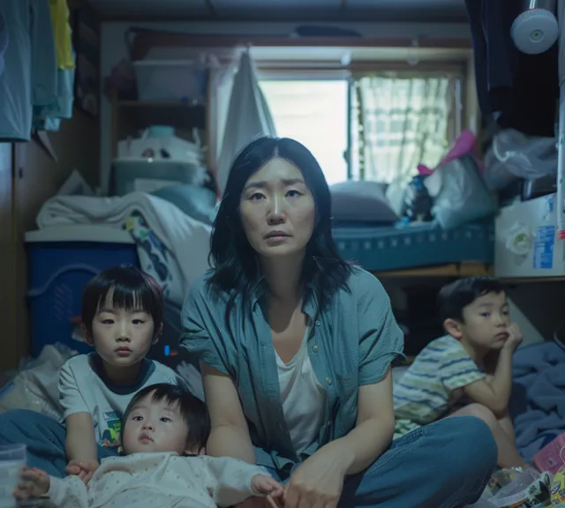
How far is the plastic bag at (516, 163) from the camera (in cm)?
213.7
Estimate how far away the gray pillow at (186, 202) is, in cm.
254.3
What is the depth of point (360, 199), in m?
2.611
